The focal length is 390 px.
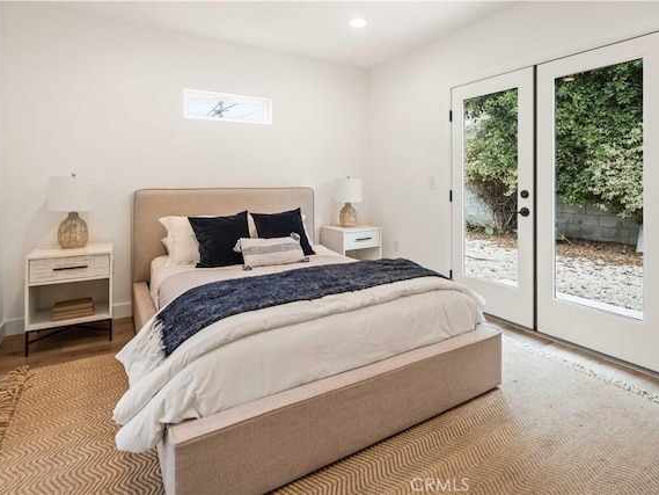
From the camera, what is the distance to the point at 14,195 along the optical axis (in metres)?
3.02

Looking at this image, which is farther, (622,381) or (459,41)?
(459,41)

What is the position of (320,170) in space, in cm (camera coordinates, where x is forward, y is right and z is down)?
(450, -11, -87)

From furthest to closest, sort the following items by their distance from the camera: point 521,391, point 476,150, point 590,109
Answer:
1. point 476,150
2. point 590,109
3. point 521,391

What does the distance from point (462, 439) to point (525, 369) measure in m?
0.97

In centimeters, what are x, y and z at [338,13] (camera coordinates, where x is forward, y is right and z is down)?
(323, 7, -191)

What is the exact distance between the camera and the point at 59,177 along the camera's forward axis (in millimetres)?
2904

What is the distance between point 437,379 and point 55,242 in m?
3.12

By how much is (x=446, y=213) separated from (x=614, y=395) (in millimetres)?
2046

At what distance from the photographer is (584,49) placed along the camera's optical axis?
2732mm

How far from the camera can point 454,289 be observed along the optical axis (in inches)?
90.0

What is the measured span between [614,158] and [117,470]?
130 inches

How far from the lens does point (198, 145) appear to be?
374 centimetres

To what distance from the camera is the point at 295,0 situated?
9.82 ft

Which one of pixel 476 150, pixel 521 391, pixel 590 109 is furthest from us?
pixel 476 150

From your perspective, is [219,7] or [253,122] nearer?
[219,7]

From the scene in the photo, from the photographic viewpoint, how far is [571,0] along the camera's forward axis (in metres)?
2.78

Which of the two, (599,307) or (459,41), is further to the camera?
(459,41)

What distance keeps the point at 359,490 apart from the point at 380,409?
34cm

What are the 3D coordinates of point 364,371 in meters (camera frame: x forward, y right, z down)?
(1.75, 0.15, 0.55)

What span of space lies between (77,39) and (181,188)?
4.63 ft

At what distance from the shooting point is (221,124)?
3840mm

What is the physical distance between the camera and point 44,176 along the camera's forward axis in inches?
122
